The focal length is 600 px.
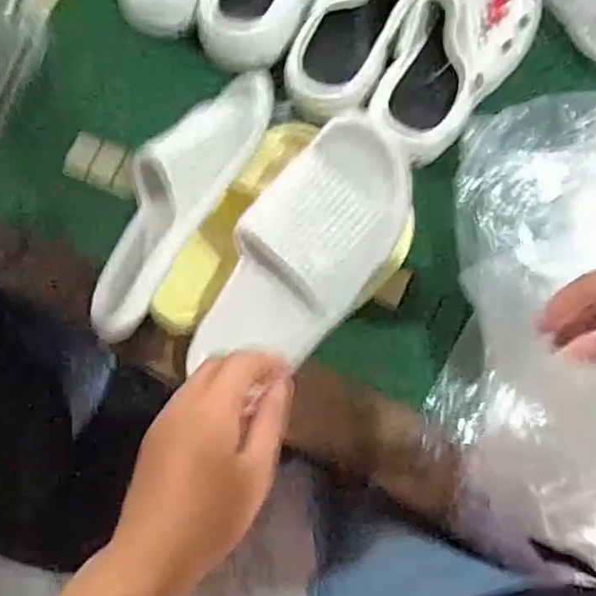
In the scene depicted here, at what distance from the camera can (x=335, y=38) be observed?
588 millimetres

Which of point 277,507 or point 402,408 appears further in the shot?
point 277,507

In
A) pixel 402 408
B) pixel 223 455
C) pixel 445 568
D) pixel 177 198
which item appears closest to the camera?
pixel 223 455

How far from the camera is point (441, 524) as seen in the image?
55.4 centimetres

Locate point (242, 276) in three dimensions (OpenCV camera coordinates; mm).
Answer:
(-51, -20, 547)

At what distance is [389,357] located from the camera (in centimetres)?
60.2

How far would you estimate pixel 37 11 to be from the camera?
2.179 feet

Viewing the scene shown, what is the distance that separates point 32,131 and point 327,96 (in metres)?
0.320

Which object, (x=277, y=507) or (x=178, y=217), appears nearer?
(x=178, y=217)

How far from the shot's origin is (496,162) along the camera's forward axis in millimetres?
556

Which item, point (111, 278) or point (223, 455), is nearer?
point (223, 455)

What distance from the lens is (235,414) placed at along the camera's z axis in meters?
0.305

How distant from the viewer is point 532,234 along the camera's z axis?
54.9cm

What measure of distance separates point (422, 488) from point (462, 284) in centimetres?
19.9

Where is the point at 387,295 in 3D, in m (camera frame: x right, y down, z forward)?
(0.091, -0.002, 0.604)

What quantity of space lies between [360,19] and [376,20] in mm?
16

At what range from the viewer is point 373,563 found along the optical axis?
0.536 m

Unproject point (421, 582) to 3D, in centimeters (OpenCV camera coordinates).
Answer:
(9.5, 21.7, 45.9)

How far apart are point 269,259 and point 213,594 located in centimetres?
84.9

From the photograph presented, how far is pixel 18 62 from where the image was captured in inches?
25.42

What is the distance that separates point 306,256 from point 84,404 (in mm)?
397

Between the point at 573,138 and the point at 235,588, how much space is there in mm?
960

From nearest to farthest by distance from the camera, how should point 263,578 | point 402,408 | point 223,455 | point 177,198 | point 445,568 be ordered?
point 223,455 → point 445,568 → point 177,198 → point 402,408 → point 263,578
